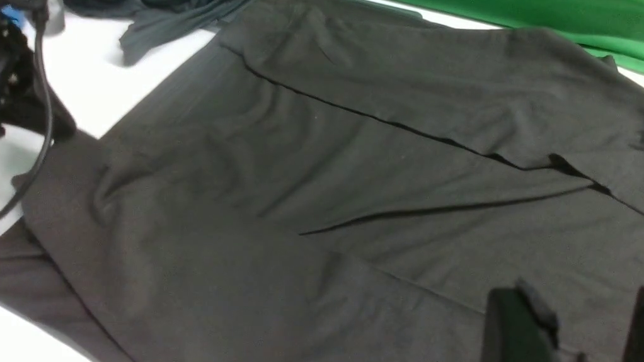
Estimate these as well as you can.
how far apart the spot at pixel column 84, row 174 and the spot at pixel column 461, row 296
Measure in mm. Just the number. 378
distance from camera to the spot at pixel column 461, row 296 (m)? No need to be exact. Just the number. 0.45
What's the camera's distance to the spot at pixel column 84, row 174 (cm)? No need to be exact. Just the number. 58
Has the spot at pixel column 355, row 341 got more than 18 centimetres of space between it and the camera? yep
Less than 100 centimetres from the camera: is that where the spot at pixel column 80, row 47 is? yep
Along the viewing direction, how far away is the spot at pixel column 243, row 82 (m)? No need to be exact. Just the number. 0.63
